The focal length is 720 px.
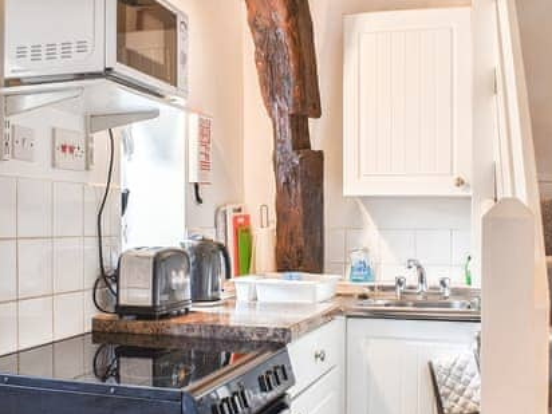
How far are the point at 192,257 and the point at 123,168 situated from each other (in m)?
0.47

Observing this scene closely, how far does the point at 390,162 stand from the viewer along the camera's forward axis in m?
3.21

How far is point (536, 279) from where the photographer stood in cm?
103

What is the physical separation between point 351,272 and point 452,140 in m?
0.78

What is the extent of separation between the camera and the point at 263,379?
181 cm

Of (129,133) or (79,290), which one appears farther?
(129,133)

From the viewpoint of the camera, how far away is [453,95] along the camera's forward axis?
123 inches

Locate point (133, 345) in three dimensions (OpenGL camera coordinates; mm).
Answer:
(-415, -402, -2085)

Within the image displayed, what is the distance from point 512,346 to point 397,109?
2.28 meters

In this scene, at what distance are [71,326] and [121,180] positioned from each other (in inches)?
22.8

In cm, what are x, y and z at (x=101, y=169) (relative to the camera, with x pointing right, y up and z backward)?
(-55, 12, -228)

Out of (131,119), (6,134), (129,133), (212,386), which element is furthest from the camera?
(129,133)

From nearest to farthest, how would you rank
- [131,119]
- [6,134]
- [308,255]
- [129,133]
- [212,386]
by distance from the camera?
[212,386]
[6,134]
[131,119]
[129,133]
[308,255]

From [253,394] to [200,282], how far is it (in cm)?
82

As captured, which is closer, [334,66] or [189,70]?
[189,70]

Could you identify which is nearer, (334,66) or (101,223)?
(101,223)

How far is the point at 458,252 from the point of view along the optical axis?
336 centimetres

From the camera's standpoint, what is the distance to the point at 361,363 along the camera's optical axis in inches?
105

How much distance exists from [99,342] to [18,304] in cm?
28

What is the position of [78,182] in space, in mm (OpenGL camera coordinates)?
(-588, 71, -2153)

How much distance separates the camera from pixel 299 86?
3149 mm

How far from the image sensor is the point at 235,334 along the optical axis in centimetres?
207

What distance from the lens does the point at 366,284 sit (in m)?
3.33
